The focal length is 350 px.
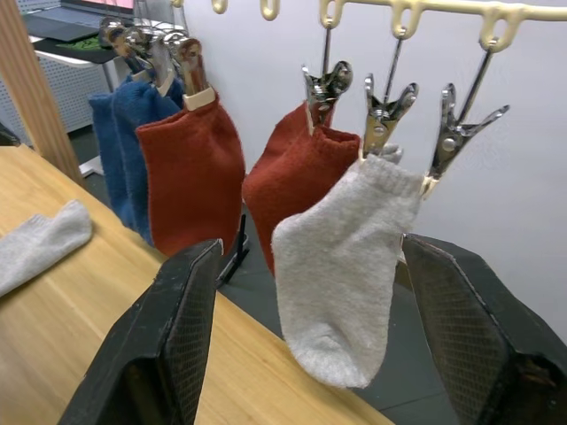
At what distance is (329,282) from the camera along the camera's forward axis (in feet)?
0.734

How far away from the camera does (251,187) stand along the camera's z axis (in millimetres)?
259

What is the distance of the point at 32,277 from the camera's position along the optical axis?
344 mm

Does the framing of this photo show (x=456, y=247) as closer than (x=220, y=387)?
Yes

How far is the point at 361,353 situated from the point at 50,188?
1.451 ft

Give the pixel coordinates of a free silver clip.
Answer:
(456, 133)

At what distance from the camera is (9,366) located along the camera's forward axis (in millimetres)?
279

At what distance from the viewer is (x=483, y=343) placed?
6.5 cm

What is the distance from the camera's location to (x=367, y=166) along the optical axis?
168 millimetres

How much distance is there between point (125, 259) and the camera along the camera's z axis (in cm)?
37.1

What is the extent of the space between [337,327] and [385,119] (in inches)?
5.93

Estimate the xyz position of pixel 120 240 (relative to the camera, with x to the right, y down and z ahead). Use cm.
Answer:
(-18.6, 3.4, 39.2)

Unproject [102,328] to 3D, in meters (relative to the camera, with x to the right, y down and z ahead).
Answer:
(-0.164, 0.106, 0.308)

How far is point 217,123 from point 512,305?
252 mm

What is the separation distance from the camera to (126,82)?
0.898 ft

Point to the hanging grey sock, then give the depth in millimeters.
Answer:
[350,266], 206 millimeters

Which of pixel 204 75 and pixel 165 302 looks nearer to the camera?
pixel 165 302

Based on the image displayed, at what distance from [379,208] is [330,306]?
9.2 cm
